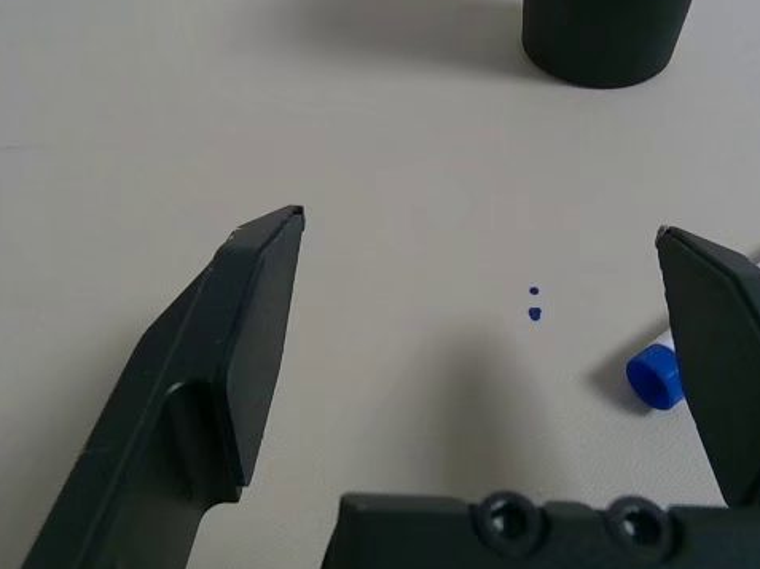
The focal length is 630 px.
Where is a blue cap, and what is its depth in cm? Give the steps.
Location: (652, 372)
Edges: (642, 353), (675, 403)
Apparent span = √((675 - 642)² + (403 - 353)²) = 60 px
Physical span ≈ 1.3 cm
Distance from the camera = focal length · physical span / apparent span = 630 · 1.3 / 60 = 13.7 cm
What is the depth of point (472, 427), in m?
0.15
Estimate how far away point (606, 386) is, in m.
0.16
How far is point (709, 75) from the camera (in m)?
0.25
